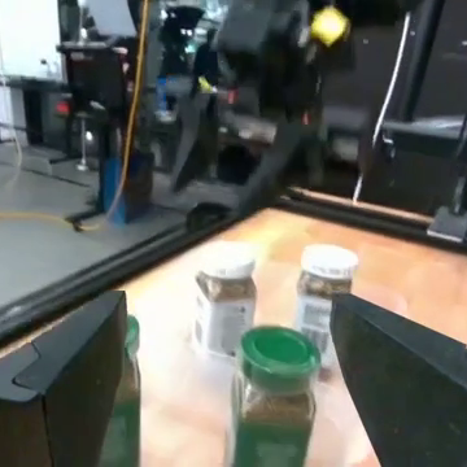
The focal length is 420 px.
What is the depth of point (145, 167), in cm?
322.7
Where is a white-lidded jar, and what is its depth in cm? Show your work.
Position in the image: (226, 289)
Endpoints: (196, 298), (255, 299)
Span in the image = √((255 − 196)² + (299 − 298)²) = 59 px
True span ≈ 4.9 cm
Distance = focal length × true span ÷ span in the image = 420 × 4.9 ÷ 59 = 34.9 cm
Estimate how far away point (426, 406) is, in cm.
6.9
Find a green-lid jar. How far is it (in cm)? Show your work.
Position in the image: (278, 357)
Endpoints: (233, 394), (314, 403)
Span in the image = √((314 − 233)² + (403 − 394)²) = 81 px
True span ≈ 4.4 cm
Distance = focal length × true span ÷ span in the image = 420 × 4.4 ÷ 81 = 22.8 cm
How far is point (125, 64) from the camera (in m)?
2.466
